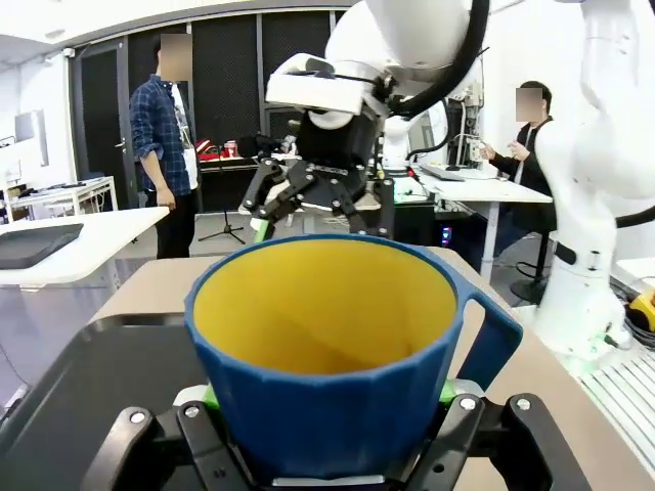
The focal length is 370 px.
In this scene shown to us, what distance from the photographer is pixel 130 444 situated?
0.250ft

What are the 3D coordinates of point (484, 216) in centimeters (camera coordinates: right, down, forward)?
(82.6, -18.6, 182.0)

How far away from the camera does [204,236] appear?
374.7cm

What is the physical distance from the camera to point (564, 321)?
540mm

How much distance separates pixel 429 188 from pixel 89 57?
4.852m

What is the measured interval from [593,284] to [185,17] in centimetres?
487.0

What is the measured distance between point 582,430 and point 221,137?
4.534m

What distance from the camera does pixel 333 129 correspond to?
0.325 meters

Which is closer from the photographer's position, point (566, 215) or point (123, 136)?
point (566, 215)

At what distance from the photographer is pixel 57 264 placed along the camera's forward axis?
686 millimetres

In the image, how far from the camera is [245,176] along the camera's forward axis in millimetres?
4179

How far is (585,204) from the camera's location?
49.4 cm

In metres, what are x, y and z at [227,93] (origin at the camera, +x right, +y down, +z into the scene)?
(-1.192, -1.903, 4.073)

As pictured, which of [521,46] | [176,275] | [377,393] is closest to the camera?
[377,393]

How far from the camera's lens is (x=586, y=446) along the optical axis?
0.226m

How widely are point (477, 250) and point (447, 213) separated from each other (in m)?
0.494

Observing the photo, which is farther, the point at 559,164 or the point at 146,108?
the point at 146,108

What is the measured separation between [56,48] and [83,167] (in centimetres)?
180.0

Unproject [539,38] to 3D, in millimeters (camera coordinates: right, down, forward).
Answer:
(2263, -2271, 3006)

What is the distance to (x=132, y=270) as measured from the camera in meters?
2.965

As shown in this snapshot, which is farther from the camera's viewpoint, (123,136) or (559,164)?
(123,136)

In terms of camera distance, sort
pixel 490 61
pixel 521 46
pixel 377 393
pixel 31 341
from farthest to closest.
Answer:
pixel 490 61 > pixel 521 46 > pixel 31 341 > pixel 377 393

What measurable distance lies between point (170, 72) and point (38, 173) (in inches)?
127.37
